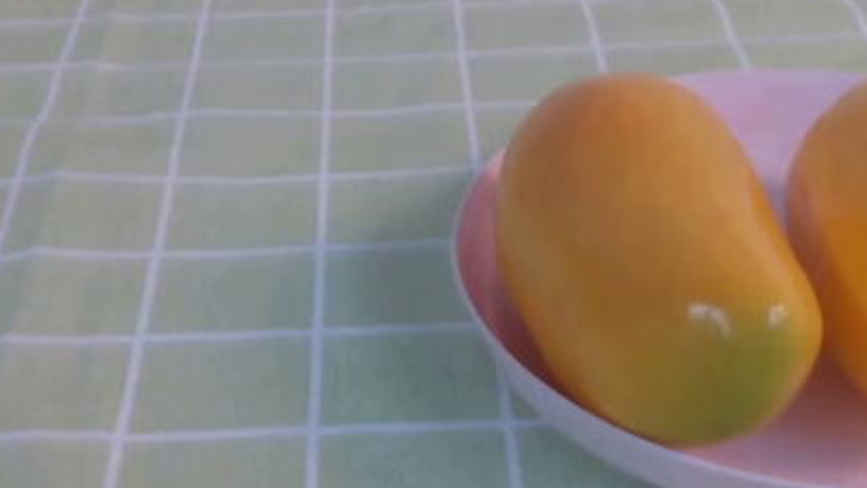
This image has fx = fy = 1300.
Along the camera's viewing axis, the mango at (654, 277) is 0.27 meters out.
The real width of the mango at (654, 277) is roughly 0.06 meters.
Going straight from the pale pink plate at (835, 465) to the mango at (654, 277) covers 0.07 meters.
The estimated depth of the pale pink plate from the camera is 0.30 meters.
